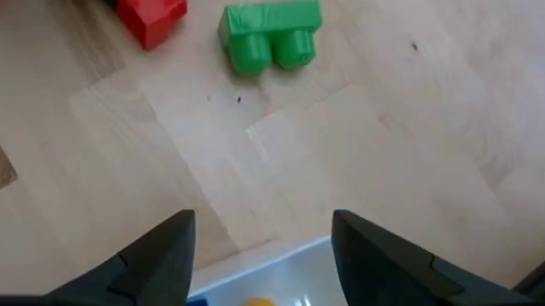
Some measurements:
1. Which way should you move, and how far in each direction, so you point directly at the small green brick?
A. right by 12 mm, down by 56 mm B. right by 12 mm, up by 56 mm
B
2. Distance from the jaw tips to the small green brick along the approach axis?
A. 68 mm B. 147 mm C. 31 mm
B
